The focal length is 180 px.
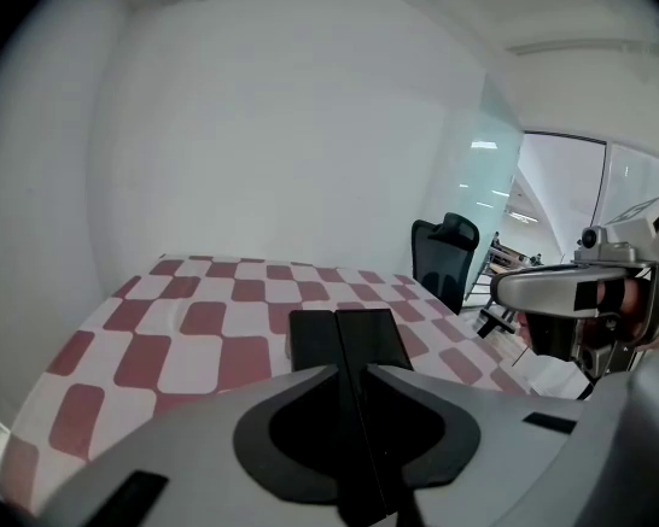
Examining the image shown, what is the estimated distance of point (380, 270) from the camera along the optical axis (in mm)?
1319

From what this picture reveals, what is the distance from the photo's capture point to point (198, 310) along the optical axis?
0.268 meters

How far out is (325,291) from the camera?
41.4 cm

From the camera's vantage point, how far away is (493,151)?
1079 mm

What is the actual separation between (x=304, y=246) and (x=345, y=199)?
369mm

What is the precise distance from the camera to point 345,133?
886mm

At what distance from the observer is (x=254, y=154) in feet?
2.744

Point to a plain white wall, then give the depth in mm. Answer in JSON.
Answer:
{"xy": [279, 122], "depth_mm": 797}

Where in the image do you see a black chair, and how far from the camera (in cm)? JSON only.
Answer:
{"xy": [448, 249], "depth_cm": 93.4}

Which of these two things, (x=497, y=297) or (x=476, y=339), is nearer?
(x=497, y=297)

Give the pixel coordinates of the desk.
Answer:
[182, 340]

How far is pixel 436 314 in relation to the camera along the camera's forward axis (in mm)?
420

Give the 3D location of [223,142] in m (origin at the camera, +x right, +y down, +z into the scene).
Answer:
(-0.531, -0.597, 0.773)

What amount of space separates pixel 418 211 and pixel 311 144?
829mm

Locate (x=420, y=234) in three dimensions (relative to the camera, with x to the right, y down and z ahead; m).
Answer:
(0.485, -0.163, 0.902)

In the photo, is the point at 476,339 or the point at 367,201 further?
the point at 367,201

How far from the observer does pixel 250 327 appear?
26.3 cm

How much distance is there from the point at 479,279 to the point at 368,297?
2.632 meters

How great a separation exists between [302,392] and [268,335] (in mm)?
205

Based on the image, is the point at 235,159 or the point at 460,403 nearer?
the point at 460,403
